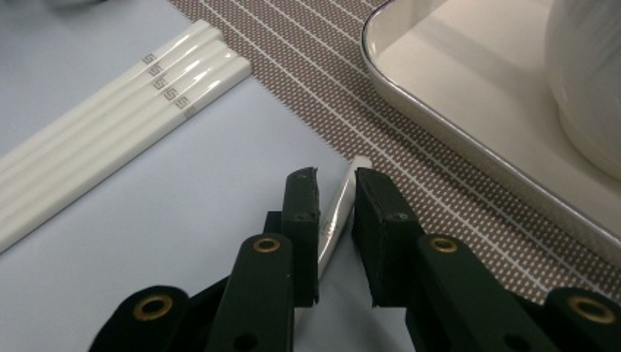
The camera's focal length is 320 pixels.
What distance separates the white bowl near <585, 72> from the brown striped placemat near <409, 138> in inches?
2 inches

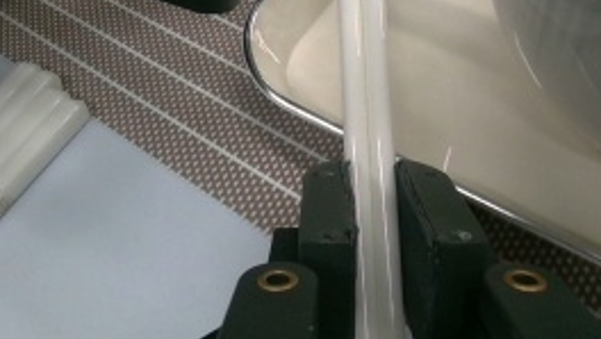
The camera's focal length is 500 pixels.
What distance separates the surface at <479, 283> from the surface at <221, 226> in inches?
3 inches

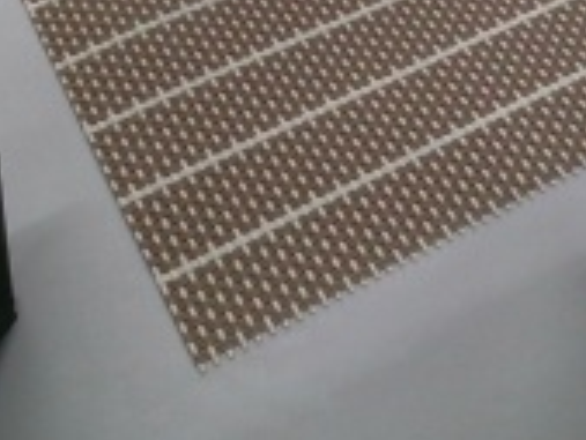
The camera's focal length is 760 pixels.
What distance separates the surface at <331, 289> from the surface at <355, 102> in inches?
1 inch

